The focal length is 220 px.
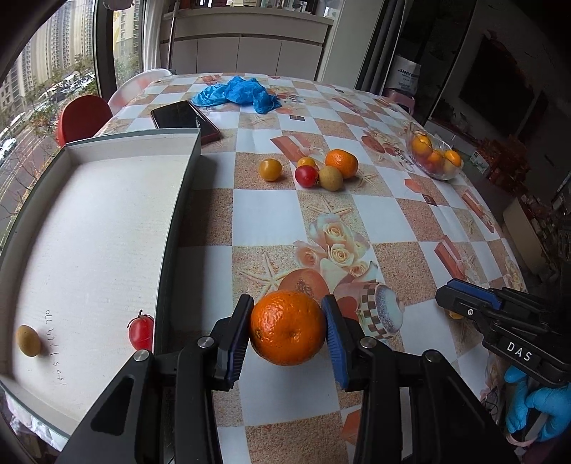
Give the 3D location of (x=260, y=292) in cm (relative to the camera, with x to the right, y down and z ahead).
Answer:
(-1.9, 3.4, 15.3)

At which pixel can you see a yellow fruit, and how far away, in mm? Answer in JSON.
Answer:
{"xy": [269, 169], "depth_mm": 208}

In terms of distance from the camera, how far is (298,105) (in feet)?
1.207

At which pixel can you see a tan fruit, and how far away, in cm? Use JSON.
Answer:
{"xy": [330, 177], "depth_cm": 21.2}

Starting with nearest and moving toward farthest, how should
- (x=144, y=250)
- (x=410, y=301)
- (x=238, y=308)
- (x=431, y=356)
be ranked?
(x=431, y=356) < (x=238, y=308) < (x=144, y=250) < (x=410, y=301)

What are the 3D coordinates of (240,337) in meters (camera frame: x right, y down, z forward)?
(-0.020, 0.039, 0.086)

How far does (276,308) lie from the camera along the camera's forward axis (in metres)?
0.097

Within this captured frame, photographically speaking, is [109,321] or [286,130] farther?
[286,130]

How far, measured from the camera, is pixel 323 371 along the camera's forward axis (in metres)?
0.129

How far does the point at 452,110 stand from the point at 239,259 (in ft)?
9.882

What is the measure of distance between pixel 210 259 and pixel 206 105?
0.311 m

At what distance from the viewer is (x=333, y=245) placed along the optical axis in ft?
0.619

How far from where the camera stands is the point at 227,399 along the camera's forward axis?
107mm

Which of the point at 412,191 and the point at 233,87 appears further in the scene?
the point at 233,87

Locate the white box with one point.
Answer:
(90,228)

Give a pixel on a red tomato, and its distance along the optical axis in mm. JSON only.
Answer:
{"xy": [306, 176], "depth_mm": 211}

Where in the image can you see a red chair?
(83, 118)

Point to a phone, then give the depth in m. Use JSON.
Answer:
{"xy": [184, 119], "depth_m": 0.262}

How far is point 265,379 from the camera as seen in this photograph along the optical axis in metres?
0.120

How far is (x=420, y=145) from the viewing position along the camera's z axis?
0.934ft

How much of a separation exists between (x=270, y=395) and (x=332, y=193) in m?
0.196

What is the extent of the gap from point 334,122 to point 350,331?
1.193ft

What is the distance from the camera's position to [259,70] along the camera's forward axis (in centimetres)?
119.4
